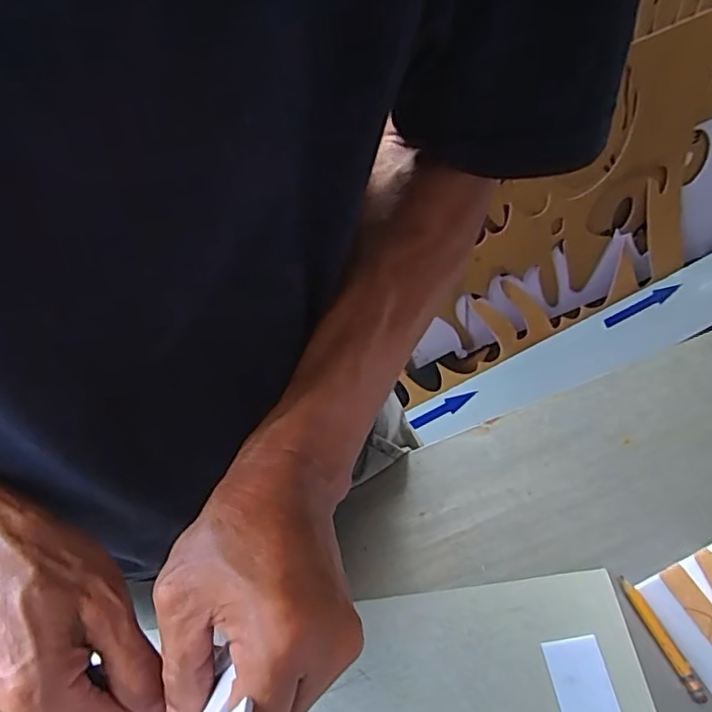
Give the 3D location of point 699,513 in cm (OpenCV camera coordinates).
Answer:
(26.3, 12.4, 46.6)

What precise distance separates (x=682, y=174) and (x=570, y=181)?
0.278 metres

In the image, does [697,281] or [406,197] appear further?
[697,281]

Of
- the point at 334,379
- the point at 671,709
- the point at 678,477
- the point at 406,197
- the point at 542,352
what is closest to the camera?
the point at 334,379

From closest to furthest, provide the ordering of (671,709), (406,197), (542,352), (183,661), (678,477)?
1. (183,661)
2. (406,197)
3. (671,709)
4. (678,477)
5. (542,352)

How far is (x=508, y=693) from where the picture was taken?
1.273ft

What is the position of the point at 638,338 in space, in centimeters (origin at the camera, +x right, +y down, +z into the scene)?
(65.2, -2.9, 146.2)

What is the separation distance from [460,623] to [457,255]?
0.259 meters

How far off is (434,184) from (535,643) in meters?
0.313

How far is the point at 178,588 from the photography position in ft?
0.733

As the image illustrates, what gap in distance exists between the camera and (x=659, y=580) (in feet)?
1.361

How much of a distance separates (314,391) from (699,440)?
37.7 centimetres

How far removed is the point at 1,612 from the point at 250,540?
10.7 cm

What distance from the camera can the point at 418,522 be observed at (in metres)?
0.467

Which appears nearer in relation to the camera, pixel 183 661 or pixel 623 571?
pixel 183 661

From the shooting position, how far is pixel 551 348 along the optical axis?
1.462 meters

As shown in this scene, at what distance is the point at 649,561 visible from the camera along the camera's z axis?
1.452 feet

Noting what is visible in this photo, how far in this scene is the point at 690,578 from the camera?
0.400 meters

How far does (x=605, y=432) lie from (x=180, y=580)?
39.2 cm

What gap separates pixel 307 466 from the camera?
0.261 metres

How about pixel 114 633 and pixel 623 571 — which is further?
pixel 623 571

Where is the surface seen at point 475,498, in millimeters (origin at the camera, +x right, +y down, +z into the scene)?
(94, 116, 474)

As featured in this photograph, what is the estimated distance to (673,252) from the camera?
1503mm
